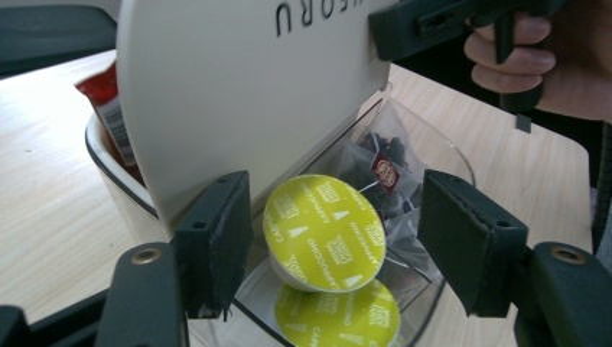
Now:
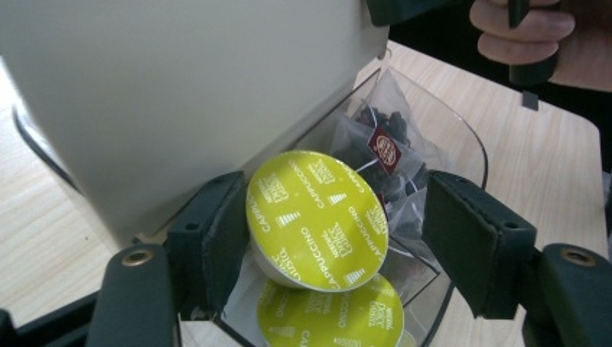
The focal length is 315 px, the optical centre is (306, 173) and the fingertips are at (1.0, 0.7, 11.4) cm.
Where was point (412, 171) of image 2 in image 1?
[409, 191]
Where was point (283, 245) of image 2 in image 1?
[293, 252]
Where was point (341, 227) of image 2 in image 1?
[343, 239]
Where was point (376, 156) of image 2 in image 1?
[377, 178]
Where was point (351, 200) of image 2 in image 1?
[353, 216]
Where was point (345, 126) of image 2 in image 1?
[350, 151]
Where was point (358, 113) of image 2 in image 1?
[362, 138]
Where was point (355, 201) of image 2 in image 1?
[356, 217]
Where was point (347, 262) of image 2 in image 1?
[347, 268]
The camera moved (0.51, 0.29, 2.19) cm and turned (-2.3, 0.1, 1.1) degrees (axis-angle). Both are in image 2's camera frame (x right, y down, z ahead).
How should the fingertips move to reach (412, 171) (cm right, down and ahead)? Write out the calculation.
Match in image 1: (409, 191)
Lens distortion: small
Corrected for the turn = (409, 191) rotated by (2.3, -0.1, -1.1) degrees = (408, 176)
Parallax in y = 176 - 171 = 5 px, too small to triangulate
Depth ~ 16.9 cm
Right of the camera = (x - centre x) * depth / focal length = (412 - 306) * 16.9 / 315 = 5.7 cm
Down from the camera = (y - centre y) * depth / focal length = (171 - 173) * 16.9 / 315 = -0.1 cm
Offset = (right, down, depth) - fingertips = (5.7, -0.1, 16.9) - (1.0, 0.7, 11.4) = (4.7, -0.8, 5.5) cm
Would closing now pinch that exact spot? no
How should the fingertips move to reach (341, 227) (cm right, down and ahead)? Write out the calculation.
Match in image 1: (343, 239)
Lens distortion: small
Corrected for the turn = (343, 239) rotated by (2.3, -0.1, -1.1) degrees = (343, 225)
Parallax in x = 343 - 341 = 2 px, too small to triangulate
Depth ~ 11.0 cm
Right of the camera = (x - centre x) * depth / focal length = (341 - 306) * 11.0 / 315 = 1.2 cm
Down from the camera = (y - centre y) * depth / focal length = (227 - 173) * 11.0 / 315 = 1.9 cm
Offset = (right, down, depth) - fingertips = (1.2, 1.9, 11.0) - (1.0, 0.7, 11.4) = (0.2, 1.2, -0.4) cm
Would closing now pinch that exact spot? yes
